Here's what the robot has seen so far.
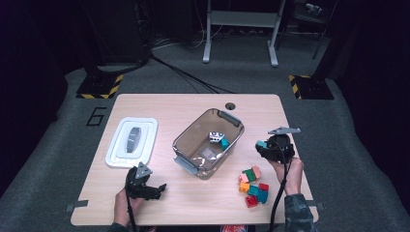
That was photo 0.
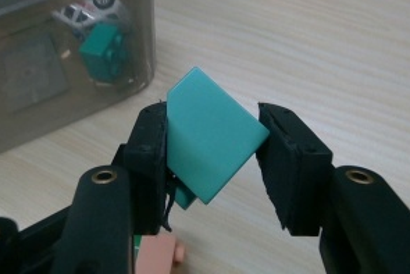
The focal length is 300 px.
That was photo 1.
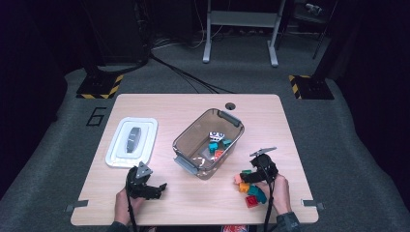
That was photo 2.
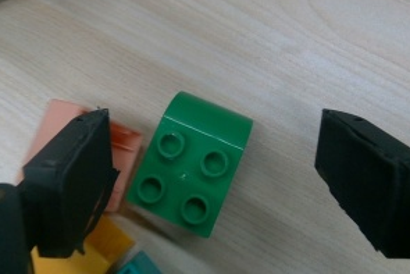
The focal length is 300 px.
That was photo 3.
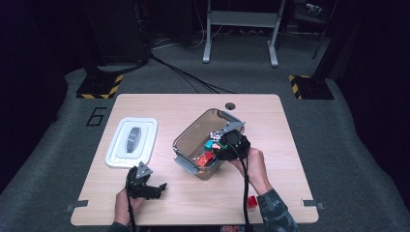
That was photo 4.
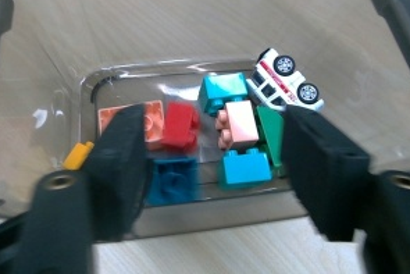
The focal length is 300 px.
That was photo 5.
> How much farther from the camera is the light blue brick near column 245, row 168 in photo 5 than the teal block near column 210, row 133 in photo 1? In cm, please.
11.5 centimetres.
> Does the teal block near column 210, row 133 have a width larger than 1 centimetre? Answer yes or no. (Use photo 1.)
Yes.
